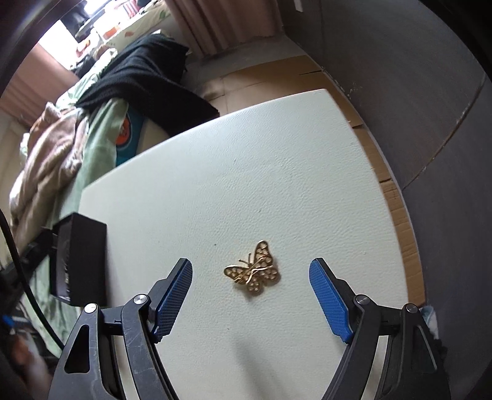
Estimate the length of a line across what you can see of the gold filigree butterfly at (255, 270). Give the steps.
Real size ≈ 3.4 cm
Edge pixels: (238, 284), (273, 257)
Apparent size = √((273 - 238)² + (284 - 257)²) = 44 px
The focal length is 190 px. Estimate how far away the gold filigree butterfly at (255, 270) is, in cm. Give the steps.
Depth = focal length · real size / apparent size = 190 · 3.4 / 44 = 14.7 cm
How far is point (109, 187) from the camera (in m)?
0.230
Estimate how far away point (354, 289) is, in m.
0.114
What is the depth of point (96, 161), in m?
0.325
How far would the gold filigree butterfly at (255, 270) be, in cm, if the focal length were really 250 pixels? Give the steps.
Depth = focal length · real size / apparent size = 250 · 3.4 / 44 = 19.3 cm
